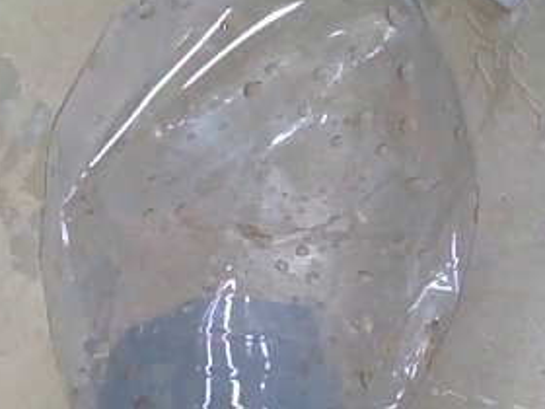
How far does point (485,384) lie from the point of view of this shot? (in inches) 10.2
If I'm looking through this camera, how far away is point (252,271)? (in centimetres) 8.7
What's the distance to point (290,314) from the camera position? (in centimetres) 8.8
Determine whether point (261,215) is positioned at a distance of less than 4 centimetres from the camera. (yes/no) No.
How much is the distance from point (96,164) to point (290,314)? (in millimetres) 28
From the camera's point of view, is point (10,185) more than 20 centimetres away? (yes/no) Yes.
